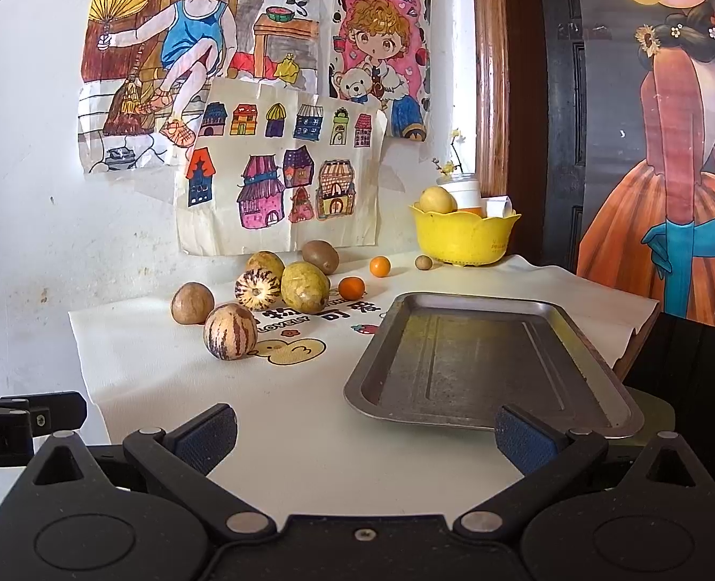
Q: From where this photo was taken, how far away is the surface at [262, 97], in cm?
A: 53.1
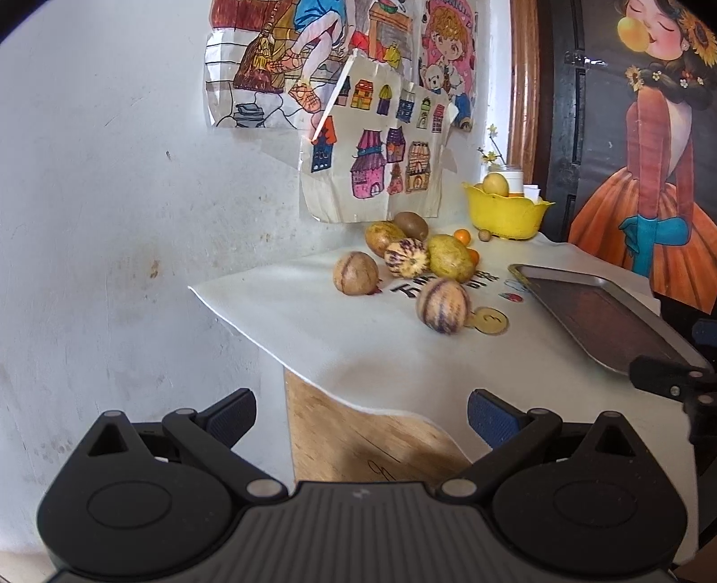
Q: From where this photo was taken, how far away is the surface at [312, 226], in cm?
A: 45.5
